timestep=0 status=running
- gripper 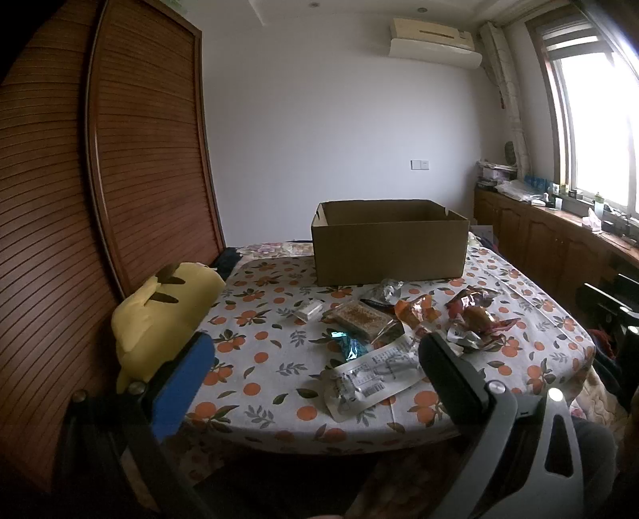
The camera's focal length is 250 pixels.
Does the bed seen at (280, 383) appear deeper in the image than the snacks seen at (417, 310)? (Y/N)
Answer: N
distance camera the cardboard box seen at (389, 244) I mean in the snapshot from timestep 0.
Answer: 434 millimetres
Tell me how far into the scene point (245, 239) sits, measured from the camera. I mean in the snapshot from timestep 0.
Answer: 2340 millimetres
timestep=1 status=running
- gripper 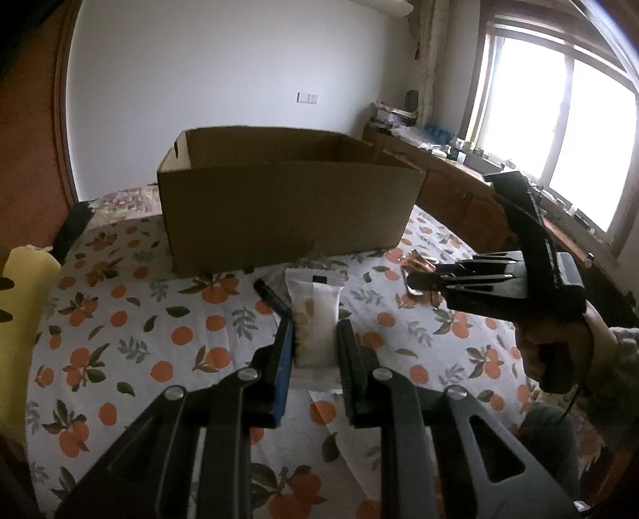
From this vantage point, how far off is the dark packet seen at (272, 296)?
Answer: 245 millimetres
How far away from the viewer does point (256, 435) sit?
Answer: 139 millimetres
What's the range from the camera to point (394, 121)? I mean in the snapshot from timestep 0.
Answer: 1797 millimetres
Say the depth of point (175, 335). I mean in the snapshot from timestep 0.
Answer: 492 millimetres
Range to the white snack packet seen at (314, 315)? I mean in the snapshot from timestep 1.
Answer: 119 millimetres
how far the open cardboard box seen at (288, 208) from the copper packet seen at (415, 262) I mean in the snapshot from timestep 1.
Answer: 159 millimetres
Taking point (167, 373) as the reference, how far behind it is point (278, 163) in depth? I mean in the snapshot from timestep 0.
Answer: 1949 millimetres
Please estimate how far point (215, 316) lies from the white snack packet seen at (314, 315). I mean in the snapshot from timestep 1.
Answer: 137 millimetres
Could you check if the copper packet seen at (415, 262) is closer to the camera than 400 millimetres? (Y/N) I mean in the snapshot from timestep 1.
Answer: Y
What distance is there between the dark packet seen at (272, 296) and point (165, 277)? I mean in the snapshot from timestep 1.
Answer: 126 millimetres
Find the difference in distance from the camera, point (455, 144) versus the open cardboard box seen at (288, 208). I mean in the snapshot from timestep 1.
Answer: 1264 millimetres
